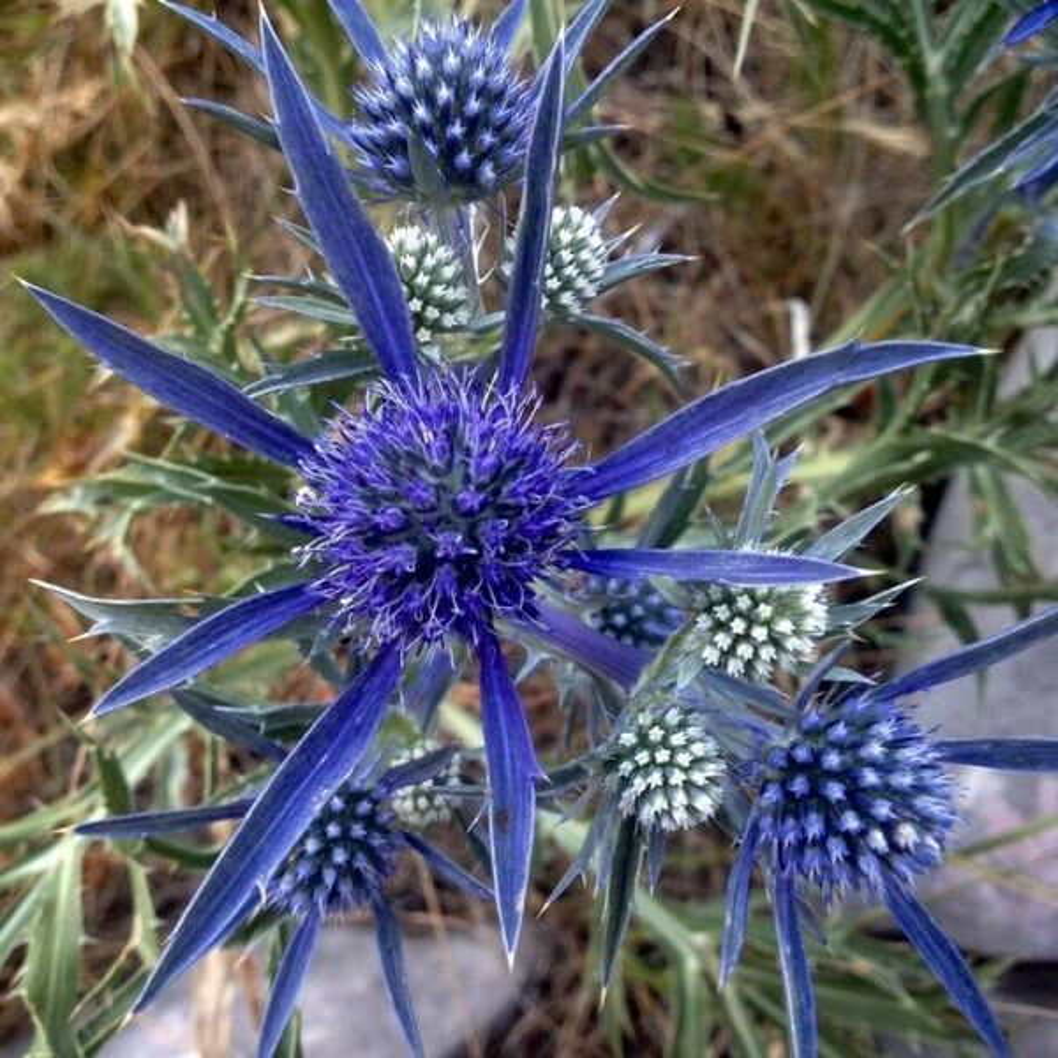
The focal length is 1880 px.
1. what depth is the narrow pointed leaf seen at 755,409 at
123 millimetres
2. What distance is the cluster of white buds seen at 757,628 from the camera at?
128 millimetres
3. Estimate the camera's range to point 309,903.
136 millimetres
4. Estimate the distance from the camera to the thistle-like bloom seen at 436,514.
126 millimetres
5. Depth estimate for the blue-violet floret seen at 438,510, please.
126 millimetres
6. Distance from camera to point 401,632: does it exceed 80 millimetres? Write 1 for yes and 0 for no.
1
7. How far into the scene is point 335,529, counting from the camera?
125 millimetres
